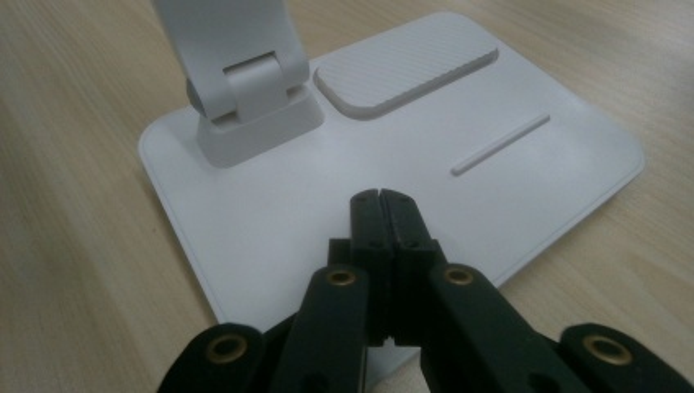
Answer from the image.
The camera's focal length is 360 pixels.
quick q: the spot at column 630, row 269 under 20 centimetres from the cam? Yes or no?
yes
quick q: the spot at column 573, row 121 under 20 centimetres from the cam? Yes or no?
yes
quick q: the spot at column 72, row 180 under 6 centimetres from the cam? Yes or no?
no
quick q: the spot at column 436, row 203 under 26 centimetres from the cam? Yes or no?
yes
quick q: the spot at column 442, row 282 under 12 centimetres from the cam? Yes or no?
yes
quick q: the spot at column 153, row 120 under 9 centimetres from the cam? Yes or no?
no
